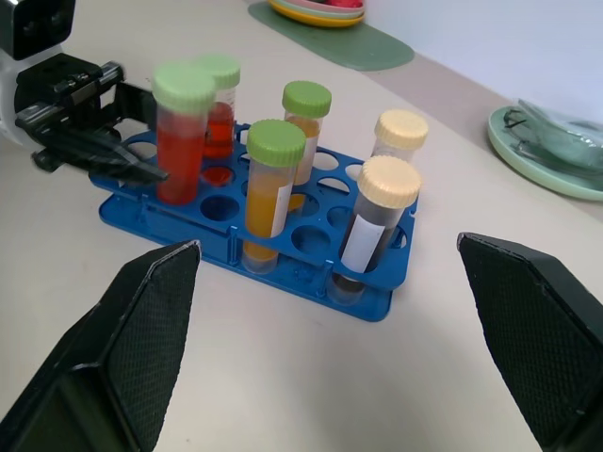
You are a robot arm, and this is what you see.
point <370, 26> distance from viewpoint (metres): 0.724
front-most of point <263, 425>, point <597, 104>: point <263, 425>
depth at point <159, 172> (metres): 0.221
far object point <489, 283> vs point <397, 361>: point <397, 361>
